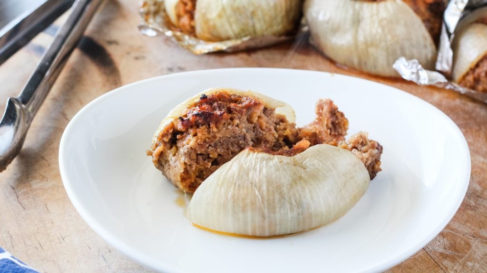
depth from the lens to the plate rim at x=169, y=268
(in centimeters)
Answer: Approx. 36.0 cm
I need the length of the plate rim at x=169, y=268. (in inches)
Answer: Approx. 7.9 in
